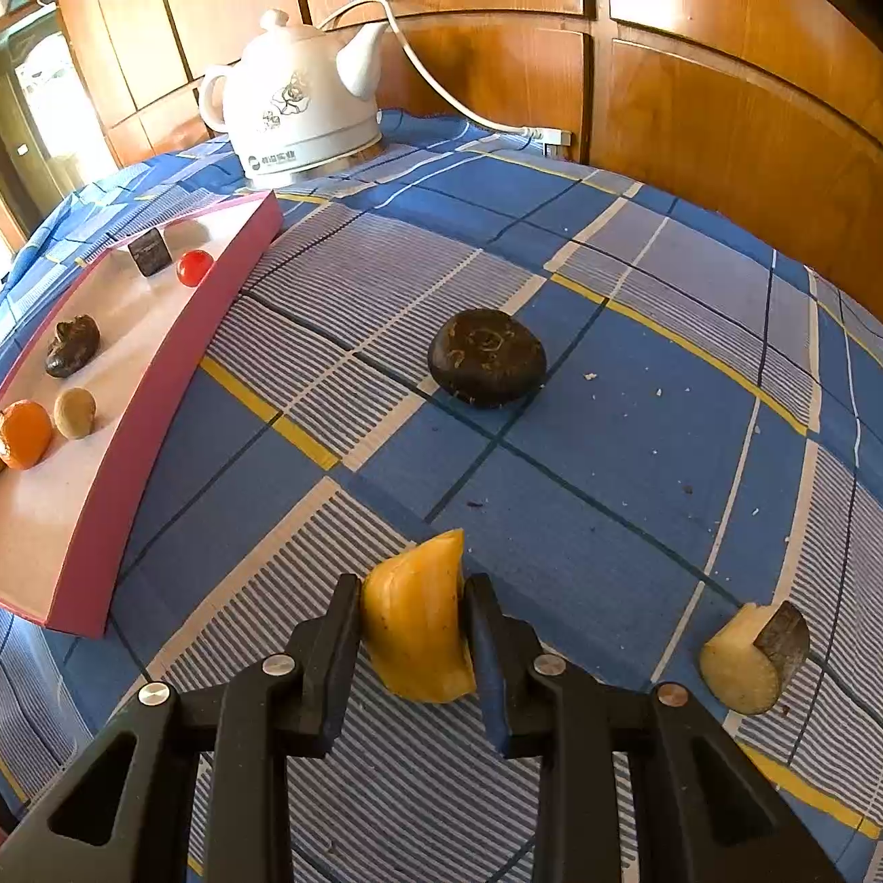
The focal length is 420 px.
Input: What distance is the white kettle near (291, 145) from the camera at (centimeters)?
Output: 27.7 cm
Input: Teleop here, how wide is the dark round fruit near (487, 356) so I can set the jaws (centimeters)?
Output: 4.3 cm
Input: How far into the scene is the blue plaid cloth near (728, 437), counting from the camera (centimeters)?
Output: 14.6 cm
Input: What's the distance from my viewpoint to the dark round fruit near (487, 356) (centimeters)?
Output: 14.8 cm
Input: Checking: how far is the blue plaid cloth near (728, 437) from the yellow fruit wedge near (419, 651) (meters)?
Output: 0.158 m
